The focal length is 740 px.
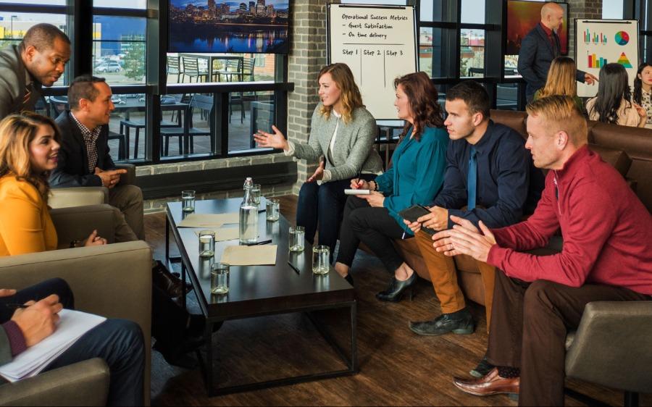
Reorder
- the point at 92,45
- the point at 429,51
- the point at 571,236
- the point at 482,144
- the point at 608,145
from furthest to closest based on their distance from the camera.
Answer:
1. the point at 429,51
2. the point at 92,45
3. the point at 608,145
4. the point at 482,144
5. the point at 571,236

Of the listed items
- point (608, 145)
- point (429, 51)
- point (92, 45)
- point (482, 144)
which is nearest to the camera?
point (482, 144)

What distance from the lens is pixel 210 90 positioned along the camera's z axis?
6.57 m

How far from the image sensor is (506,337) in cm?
303

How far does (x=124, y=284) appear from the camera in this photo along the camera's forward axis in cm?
278

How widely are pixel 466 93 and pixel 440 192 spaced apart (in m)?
0.62

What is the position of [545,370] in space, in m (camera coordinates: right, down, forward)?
(0.78, 0.59, 2.61)

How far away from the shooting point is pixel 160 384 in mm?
3174

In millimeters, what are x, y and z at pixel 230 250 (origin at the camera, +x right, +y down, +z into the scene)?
(-464, 226, 3566)

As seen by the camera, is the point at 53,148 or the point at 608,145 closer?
the point at 53,148

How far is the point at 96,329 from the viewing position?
2314mm

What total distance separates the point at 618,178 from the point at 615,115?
337cm

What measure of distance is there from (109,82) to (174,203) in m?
1.99

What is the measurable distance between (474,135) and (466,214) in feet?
1.34

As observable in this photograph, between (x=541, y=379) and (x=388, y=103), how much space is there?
436 centimetres

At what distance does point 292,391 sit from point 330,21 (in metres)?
4.11

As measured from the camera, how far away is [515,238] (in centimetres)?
314

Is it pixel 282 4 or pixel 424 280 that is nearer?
pixel 424 280

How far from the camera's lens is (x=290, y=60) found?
6.98 metres

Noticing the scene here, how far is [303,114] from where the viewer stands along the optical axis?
6895mm

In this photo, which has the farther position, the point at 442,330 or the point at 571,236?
the point at 442,330

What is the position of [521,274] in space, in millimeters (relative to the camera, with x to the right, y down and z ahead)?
(743, 268, 2797)

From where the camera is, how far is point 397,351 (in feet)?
11.6
